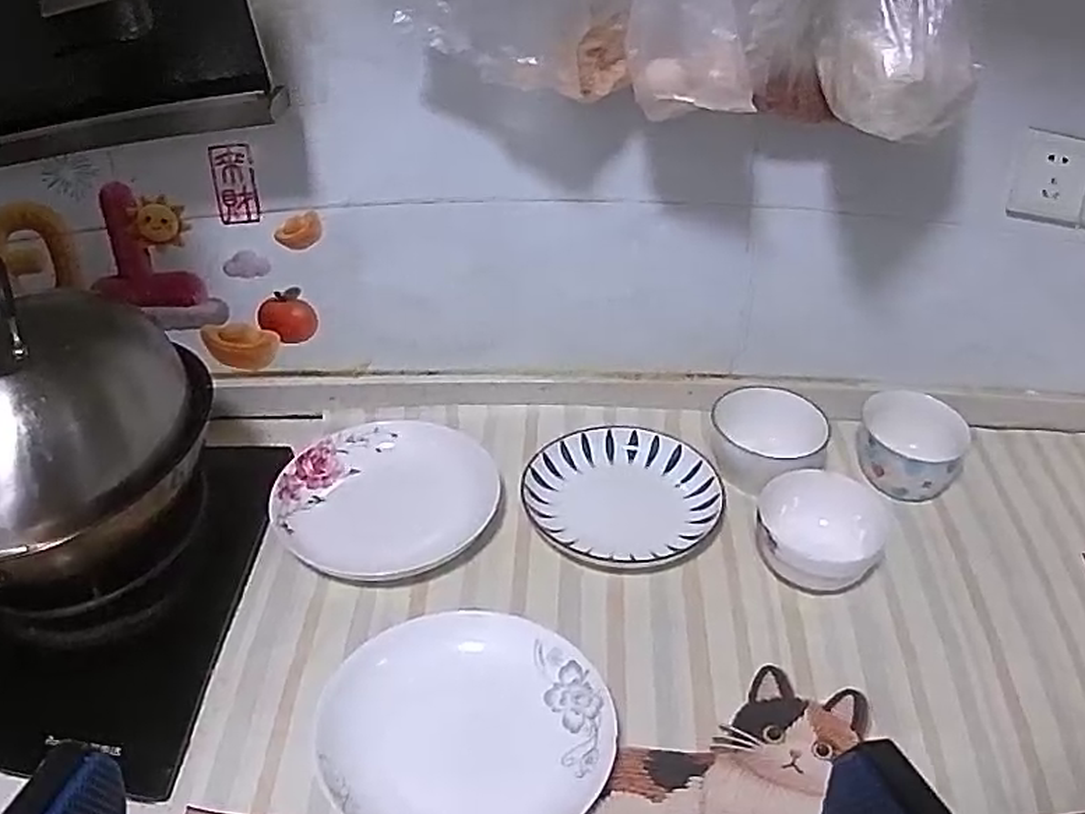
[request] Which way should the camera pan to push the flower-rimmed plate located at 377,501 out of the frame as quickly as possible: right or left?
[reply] right
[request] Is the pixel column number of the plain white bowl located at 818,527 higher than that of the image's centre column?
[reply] yes
